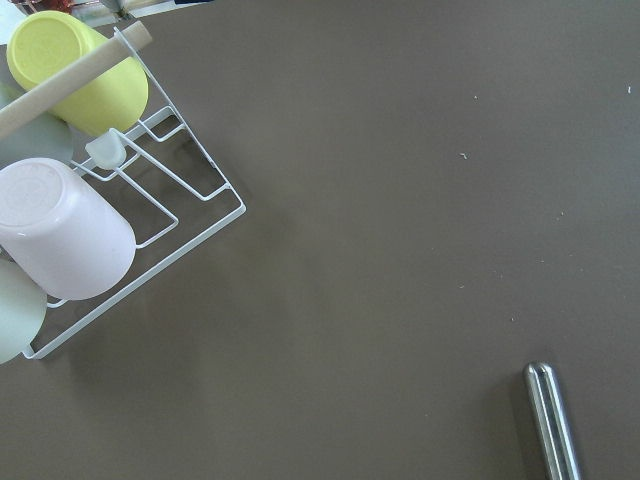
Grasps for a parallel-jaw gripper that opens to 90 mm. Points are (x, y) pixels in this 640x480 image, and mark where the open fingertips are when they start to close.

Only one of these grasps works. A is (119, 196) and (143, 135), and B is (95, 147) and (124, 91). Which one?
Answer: A

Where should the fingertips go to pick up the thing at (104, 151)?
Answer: [[124, 198], [131, 132]]

